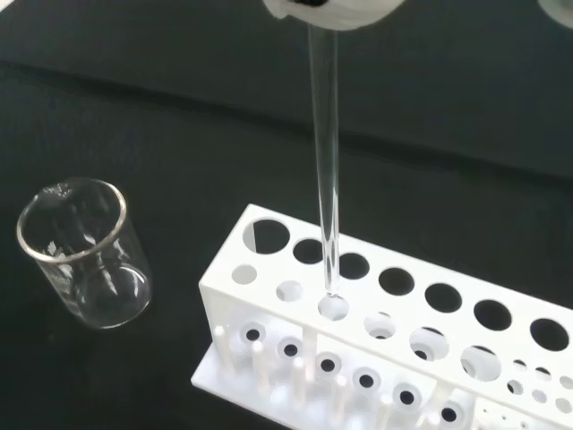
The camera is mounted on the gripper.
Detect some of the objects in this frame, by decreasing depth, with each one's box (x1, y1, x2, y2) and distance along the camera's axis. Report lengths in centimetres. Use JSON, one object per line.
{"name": "glass beaker", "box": [17, 178, 151, 329], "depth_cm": 40.8}
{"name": "white test tube rack", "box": [192, 205, 573, 430], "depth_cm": 31.0}

